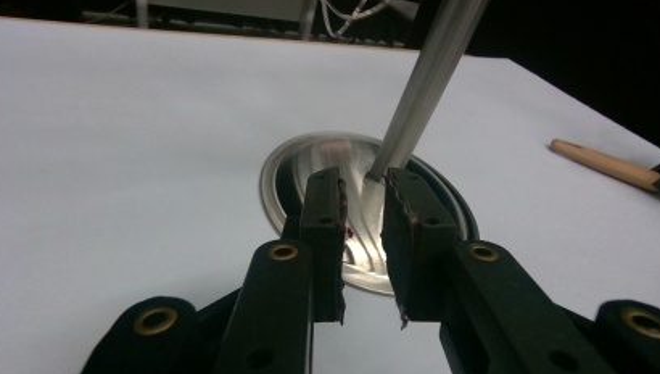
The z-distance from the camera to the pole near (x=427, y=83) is 18 cm.
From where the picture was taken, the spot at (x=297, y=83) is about 34 cm away.
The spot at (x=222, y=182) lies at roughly 21 cm from the camera.
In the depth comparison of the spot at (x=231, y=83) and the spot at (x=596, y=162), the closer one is the spot at (x=231, y=83).
